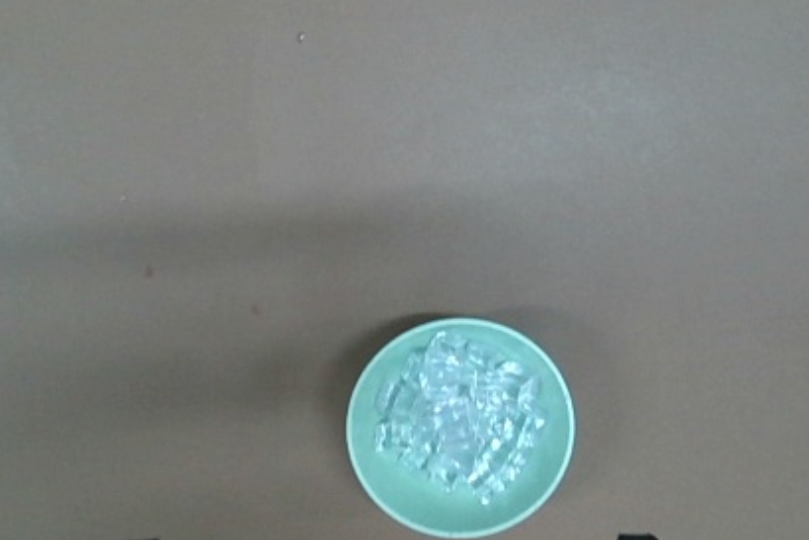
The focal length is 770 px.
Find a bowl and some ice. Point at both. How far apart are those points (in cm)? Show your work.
Bowl: at (444, 515), depth ≈ 47.8 cm
Ice: at (461, 412), depth ≈ 48.0 cm
Difference across the image ≈ 6.5 cm
Depth difference = 48.0 − 47.8 = 0.2 cm
Distance = √(difference across the image² + depth difference²) = √(6.5² + 0.2²) = 6.5 cm
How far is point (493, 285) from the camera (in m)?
0.495
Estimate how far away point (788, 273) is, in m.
0.496
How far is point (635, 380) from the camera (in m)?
0.505
